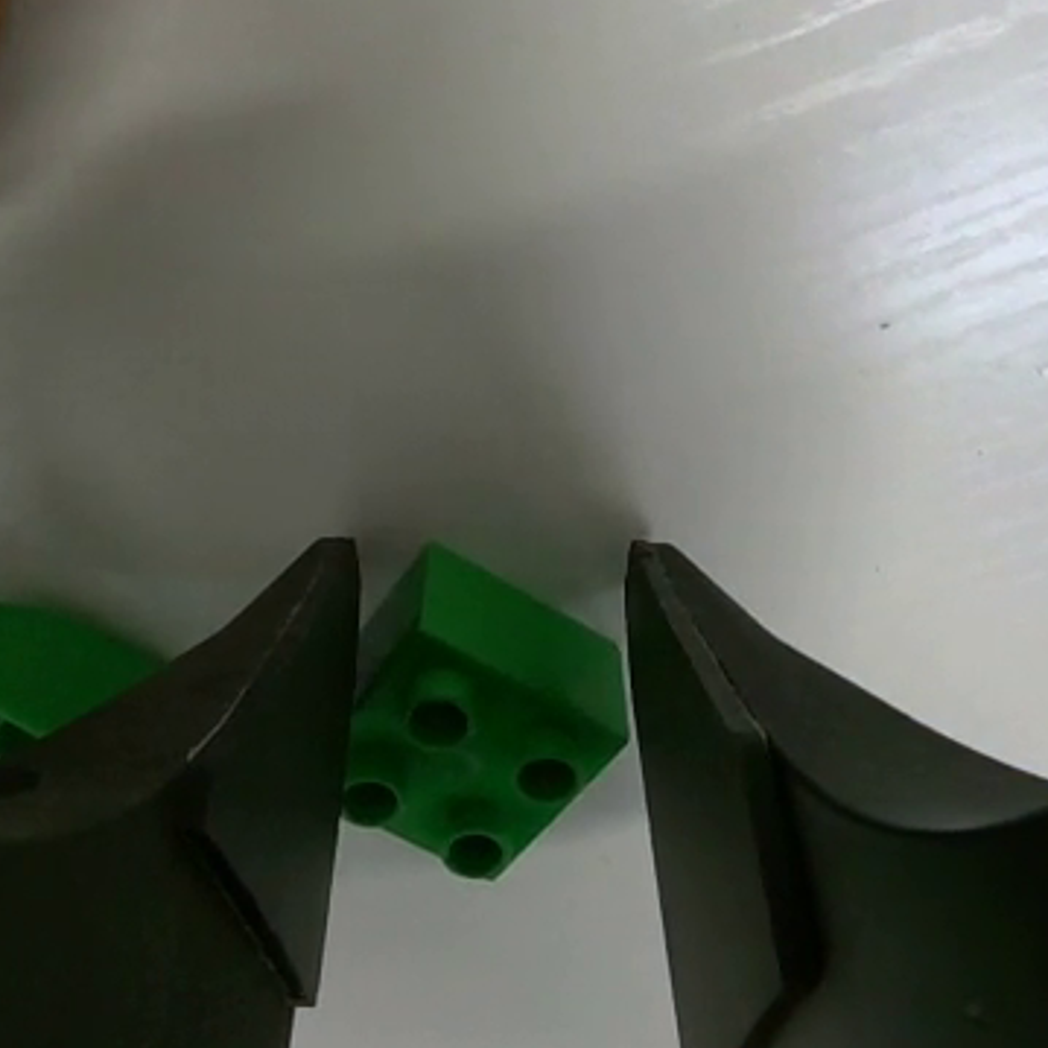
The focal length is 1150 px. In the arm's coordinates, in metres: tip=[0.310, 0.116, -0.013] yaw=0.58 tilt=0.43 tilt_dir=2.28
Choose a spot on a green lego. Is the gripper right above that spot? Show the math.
Green lego: pixel (494, 699)
Where the gripper would land: (490, 566)
Gap right in the picture ≈ 0.001 m
Gap up in the picture ≈ -0.008 m
Picture right, in the arm's axes = (cos(yaw), sin(yaw)) = (cos(0.58), sin(0.58)) = (0.836, 0.548)
Picture up, in the arm's axes = (-sin(yaw), cos(yaw)) = (-0.548, 0.836)
Move = gap right × picture right + gap up × picture up = 0.001 × (0.836, 0.548) + (-0.008) × (-0.548, 0.836) = (0.005, -0.006) m
New position = tip + move = (0.310, 0.116) + (0.005, -0.006) = (0.315, 0.110) m
Distance to move = √(0.005² + (-0.006)²) = 0.008 m
Lined up (within 0.02 m)? 0.008 < 0.02, so yes
